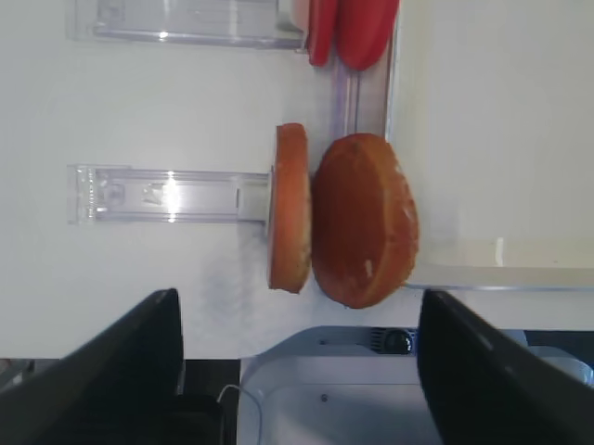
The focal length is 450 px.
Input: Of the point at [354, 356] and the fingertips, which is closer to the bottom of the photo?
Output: the point at [354, 356]
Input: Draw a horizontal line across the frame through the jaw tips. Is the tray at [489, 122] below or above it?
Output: above
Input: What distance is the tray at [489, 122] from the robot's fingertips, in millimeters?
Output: 245
